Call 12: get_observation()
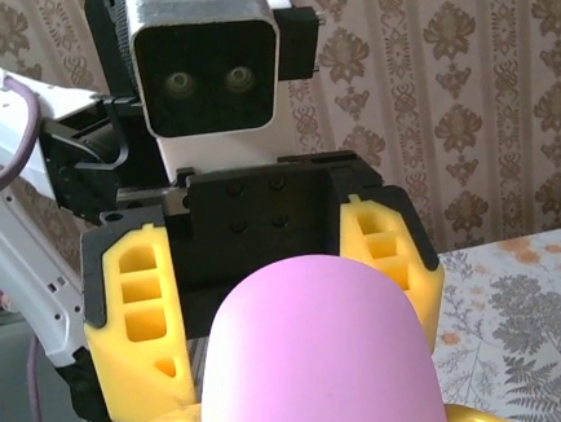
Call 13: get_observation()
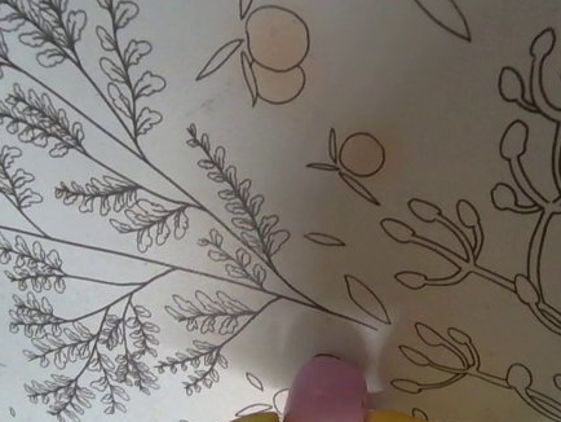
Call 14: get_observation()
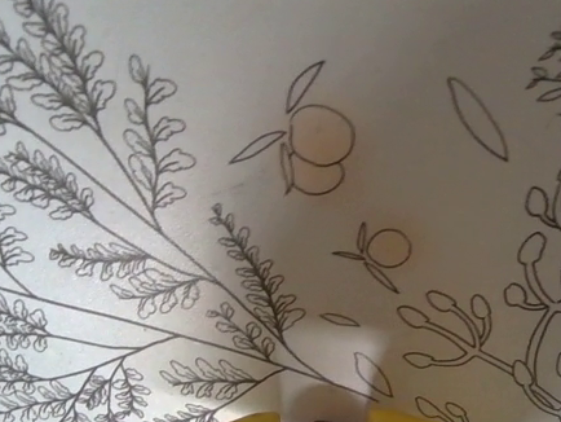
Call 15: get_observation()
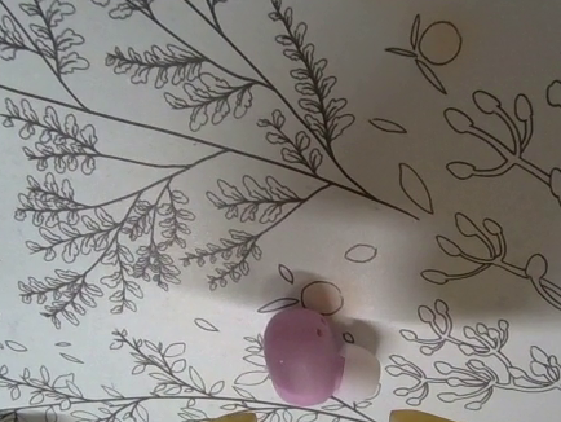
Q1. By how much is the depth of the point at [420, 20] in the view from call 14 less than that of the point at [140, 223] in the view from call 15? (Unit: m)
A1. 0.042m

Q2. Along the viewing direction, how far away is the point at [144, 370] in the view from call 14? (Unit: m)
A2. 0.097m

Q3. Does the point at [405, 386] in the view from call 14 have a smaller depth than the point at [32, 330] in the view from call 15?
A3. yes

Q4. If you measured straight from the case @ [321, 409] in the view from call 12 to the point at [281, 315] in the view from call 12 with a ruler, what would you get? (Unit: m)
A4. 0.018m

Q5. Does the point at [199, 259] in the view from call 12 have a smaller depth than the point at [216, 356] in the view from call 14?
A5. no

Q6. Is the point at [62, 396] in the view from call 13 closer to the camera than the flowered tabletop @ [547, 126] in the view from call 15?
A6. no

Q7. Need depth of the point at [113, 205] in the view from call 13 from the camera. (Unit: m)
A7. 0.094m

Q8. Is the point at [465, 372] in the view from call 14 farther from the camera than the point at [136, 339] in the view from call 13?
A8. no

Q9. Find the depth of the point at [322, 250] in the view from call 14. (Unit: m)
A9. 0.080m

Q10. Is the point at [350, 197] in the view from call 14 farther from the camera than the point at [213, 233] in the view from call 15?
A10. no

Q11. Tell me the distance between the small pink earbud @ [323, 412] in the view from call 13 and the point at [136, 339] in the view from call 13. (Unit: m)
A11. 0.043m

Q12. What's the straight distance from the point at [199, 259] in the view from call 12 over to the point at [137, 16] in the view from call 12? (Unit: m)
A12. 0.088m

